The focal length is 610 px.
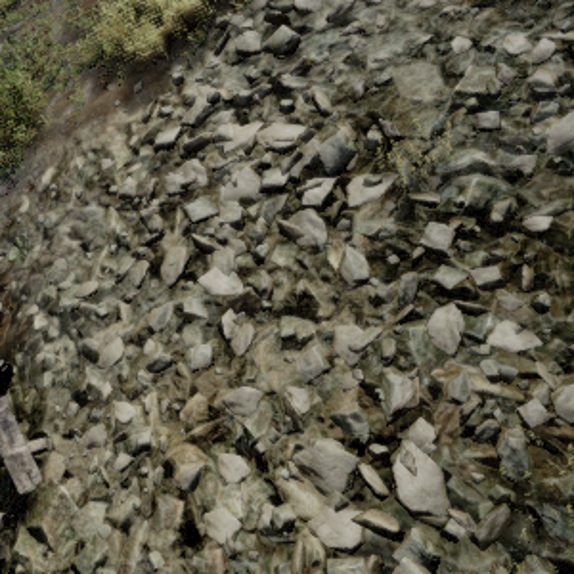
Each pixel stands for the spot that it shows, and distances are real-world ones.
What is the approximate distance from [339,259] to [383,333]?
0.44 m

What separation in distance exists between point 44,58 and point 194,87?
6.22 feet

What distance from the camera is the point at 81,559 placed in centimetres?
306

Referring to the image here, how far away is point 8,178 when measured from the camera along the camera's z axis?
449 centimetres

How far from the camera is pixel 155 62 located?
4.33 meters

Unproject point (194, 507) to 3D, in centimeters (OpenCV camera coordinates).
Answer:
(-45, 99, 296)

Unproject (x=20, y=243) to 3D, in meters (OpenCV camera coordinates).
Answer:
(-1.91, -0.30, 4.11)

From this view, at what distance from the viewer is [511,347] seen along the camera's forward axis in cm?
273

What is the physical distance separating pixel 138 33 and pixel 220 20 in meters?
0.62

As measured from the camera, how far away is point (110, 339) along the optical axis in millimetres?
3506

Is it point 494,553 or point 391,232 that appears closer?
point 494,553

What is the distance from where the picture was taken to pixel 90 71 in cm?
463

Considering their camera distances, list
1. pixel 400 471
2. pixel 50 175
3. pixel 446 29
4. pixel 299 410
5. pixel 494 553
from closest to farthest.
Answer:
1. pixel 494 553
2. pixel 400 471
3. pixel 299 410
4. pixel 446 29
5. pixel 50 175

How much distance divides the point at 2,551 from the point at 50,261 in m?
1.71

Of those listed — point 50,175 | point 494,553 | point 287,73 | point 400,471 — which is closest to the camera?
point 494,553

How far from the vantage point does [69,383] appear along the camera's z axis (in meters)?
3.49

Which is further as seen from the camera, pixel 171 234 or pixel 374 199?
pixel 171 234

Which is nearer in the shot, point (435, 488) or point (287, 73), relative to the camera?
point (435, 488)

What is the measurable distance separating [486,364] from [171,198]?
2002 mm

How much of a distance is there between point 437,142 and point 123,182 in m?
1.97

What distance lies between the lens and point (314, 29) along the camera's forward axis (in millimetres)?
3861

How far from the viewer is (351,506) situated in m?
2.74

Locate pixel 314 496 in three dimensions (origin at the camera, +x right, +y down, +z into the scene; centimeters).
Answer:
(8, 86, 280)
